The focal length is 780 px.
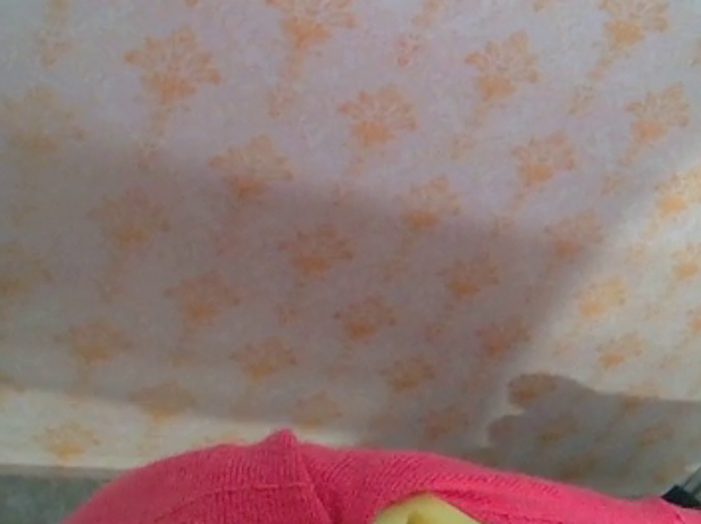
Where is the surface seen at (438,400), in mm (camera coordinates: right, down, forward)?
(86, 135, 768)

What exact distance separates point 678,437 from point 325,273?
54.3 centimetres

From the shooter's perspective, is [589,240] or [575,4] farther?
[589,240]

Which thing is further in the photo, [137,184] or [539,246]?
[539,246]

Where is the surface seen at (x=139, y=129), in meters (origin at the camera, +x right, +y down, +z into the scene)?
(-0.137, -0.086, 0.499)

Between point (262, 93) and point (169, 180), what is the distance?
9.0 cm

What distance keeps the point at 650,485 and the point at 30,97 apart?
33.94 inches

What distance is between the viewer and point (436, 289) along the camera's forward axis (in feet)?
2.176

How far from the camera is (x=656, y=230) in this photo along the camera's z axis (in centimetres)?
67.7

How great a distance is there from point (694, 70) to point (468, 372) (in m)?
0.335

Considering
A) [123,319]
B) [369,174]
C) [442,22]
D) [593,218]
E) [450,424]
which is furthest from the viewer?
[450,424]

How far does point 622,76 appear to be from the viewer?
55.9cm

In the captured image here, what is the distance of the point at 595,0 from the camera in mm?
514

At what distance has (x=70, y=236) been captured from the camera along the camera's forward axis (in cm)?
54.1

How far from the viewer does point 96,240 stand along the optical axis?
1.800ft

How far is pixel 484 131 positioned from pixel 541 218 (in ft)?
0.359

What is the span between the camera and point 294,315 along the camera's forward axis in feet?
2.114

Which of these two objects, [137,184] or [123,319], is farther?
[123,319]

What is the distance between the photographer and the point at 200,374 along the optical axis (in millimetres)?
665

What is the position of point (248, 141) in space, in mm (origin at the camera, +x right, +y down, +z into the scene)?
(-69, -82, 524)

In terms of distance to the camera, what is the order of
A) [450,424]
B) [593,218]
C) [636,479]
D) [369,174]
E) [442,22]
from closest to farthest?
[442,22]
[369,174]
[593,218]
[450,424]
[636,479]

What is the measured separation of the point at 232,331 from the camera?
2.099 ft

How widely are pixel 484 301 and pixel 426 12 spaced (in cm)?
28.4
